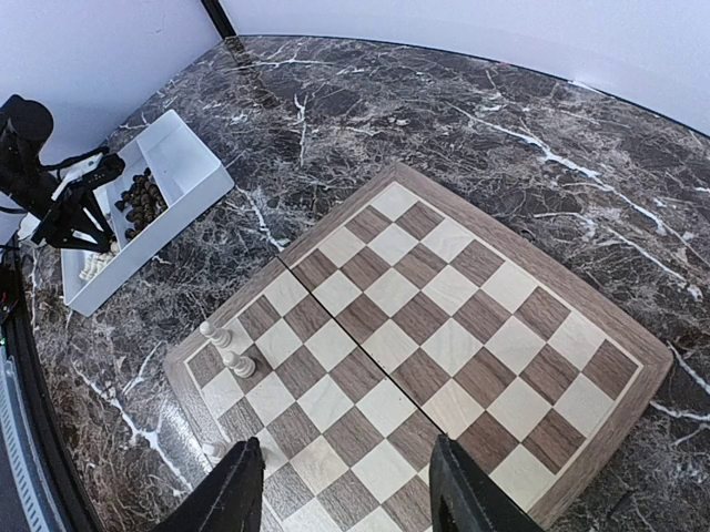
Need depth of the point at (619, 63) from the camera. (in centimetres) -> 33cm
Checking: how far is the tray located at (178, 150) from my camera right now? (in centimetres) -> 54cm
For this image, is the camera closer to the point at (303, 26) or not, when compared with the point at (477, 49)? Yes or no? -> no
From the camera, how far is the point at (240, 122)? (in centimetres) -> 52cm
